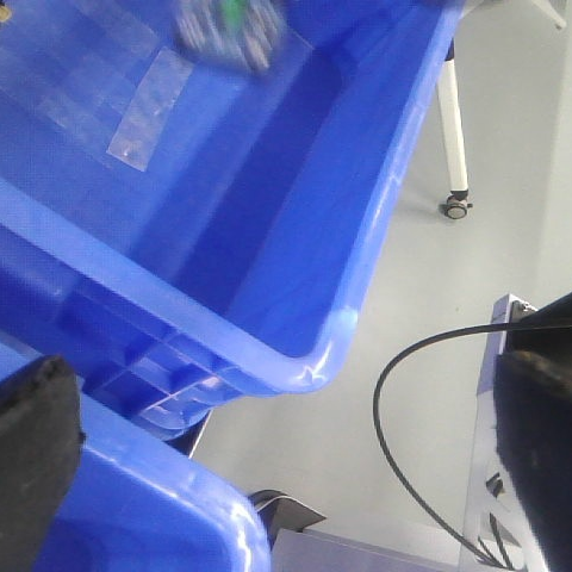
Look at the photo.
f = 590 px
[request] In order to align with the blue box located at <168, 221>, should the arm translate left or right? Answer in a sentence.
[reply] That's left.
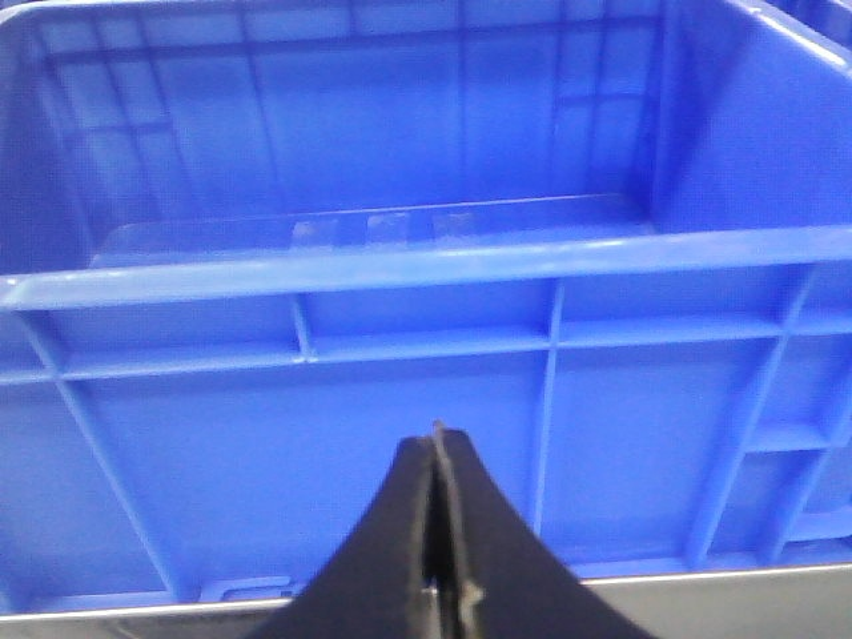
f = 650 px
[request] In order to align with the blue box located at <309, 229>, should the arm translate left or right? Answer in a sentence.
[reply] That's left.
